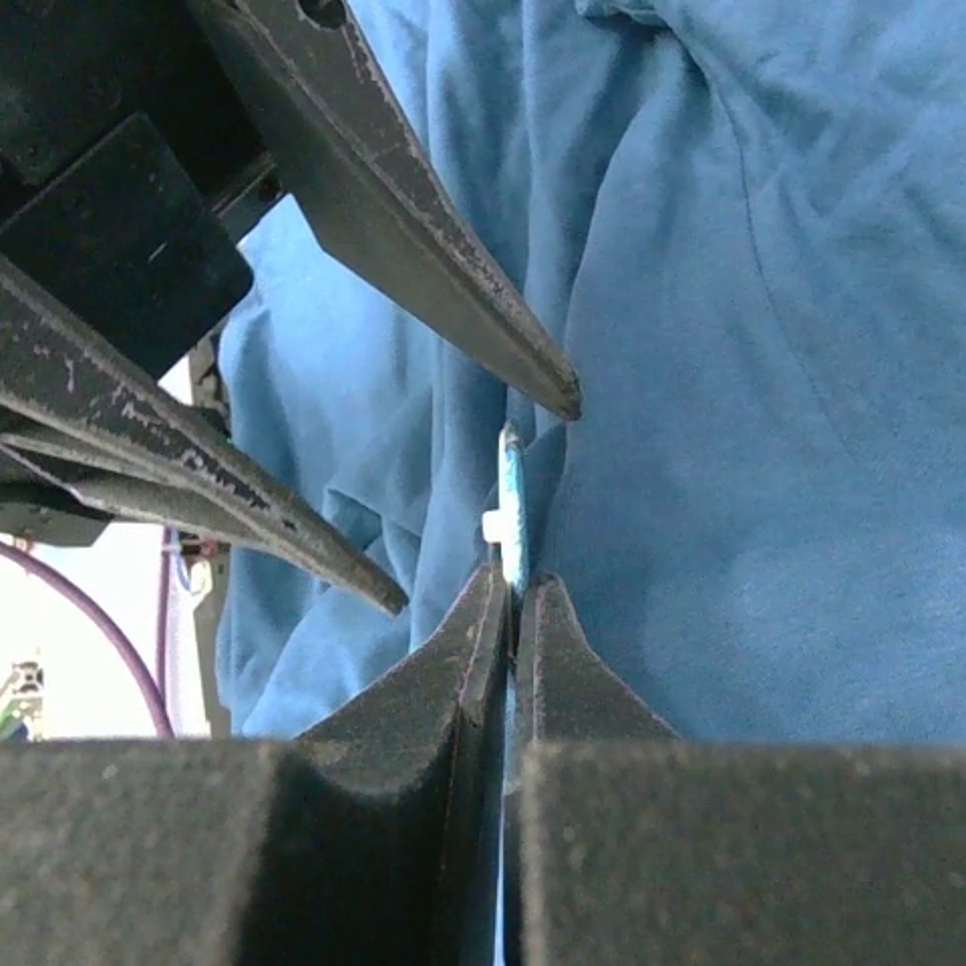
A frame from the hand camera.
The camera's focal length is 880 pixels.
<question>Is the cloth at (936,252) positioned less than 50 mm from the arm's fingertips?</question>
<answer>no</answer>
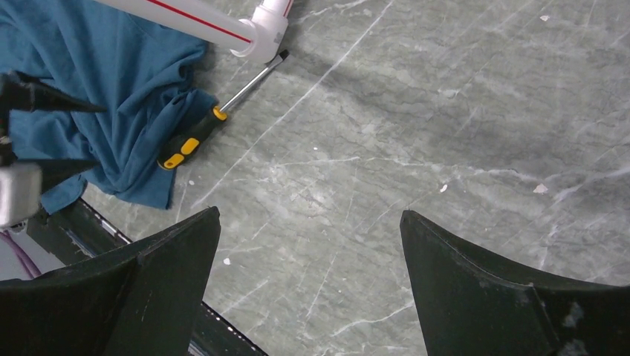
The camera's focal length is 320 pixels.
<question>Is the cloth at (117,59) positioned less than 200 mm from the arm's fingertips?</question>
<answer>no</answer>
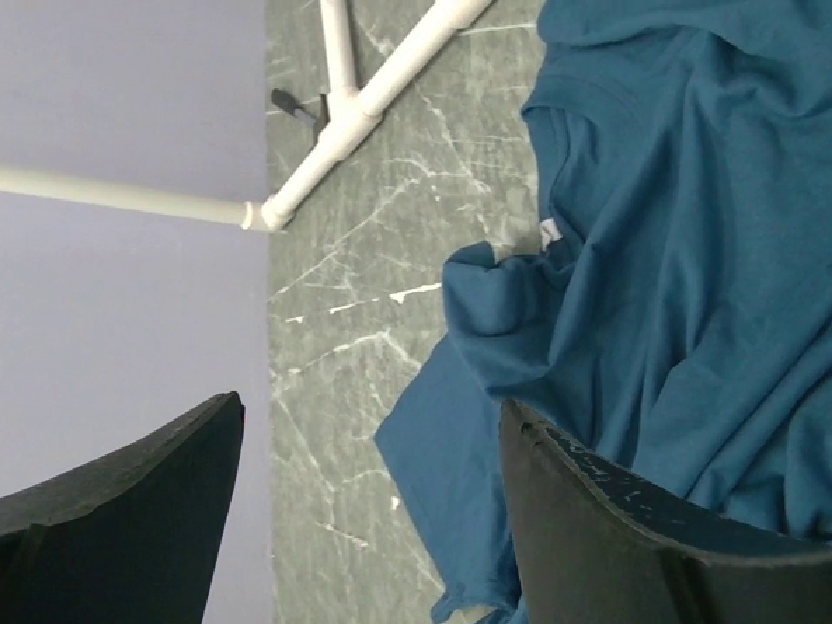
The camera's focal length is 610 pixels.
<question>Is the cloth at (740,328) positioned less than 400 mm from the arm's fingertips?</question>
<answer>yes</answer>
